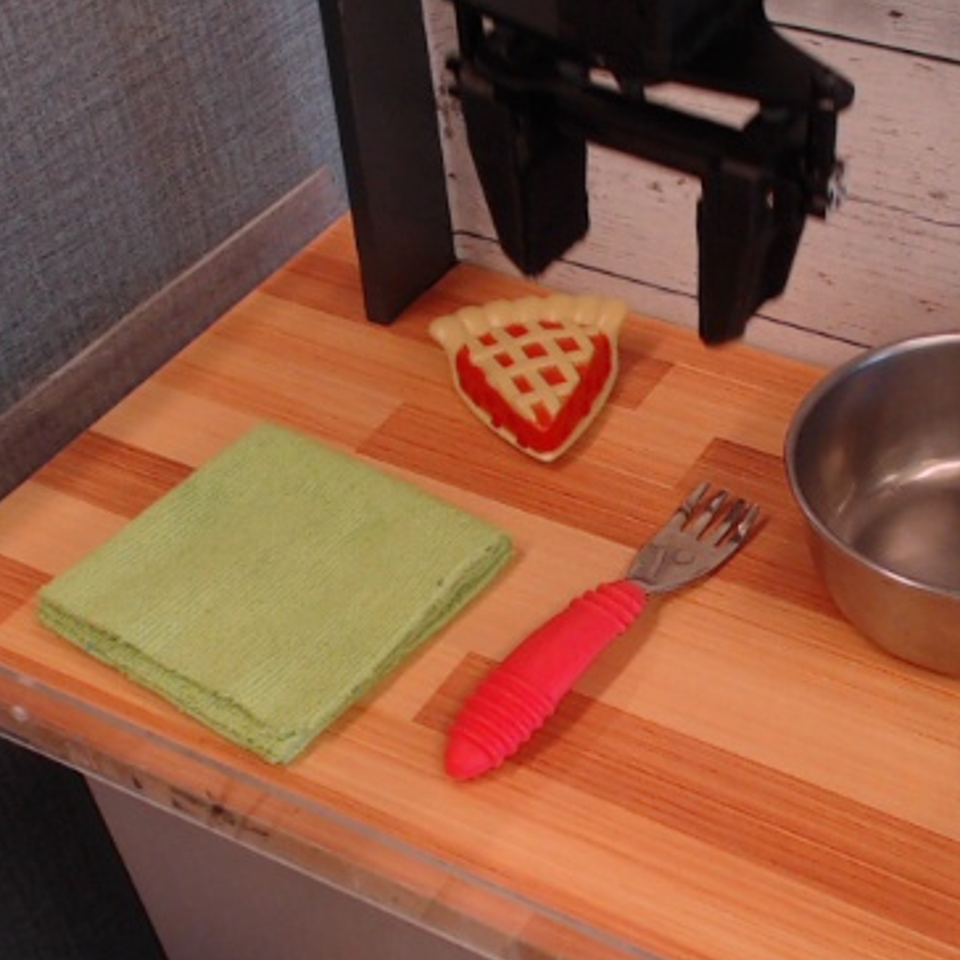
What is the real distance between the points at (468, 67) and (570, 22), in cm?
4.3
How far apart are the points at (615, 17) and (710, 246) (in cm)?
5.3
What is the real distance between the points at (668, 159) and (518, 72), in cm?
4.2
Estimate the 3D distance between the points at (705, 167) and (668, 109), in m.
0.018
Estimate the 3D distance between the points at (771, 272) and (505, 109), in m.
0.073
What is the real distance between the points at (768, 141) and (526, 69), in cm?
6.8
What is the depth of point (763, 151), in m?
0.344
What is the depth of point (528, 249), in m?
0.395
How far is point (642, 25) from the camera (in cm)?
33.4
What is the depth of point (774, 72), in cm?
33.9
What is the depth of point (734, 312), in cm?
36.9
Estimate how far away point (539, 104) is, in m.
0.371
